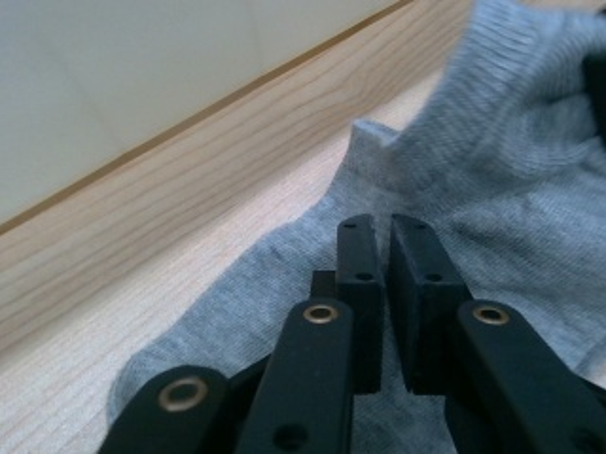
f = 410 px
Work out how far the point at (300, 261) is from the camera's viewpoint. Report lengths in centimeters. Roughly 10.3 centimeters.
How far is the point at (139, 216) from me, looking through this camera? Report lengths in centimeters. Close to 13.3 centimeters.
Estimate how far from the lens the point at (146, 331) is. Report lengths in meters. Looks like 0.113 meters.
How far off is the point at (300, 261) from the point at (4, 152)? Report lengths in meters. Around 0.085 meters, point to point.
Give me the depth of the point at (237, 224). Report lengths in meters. Estimated at 0.128 meters.
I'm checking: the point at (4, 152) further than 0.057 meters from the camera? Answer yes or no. Yes
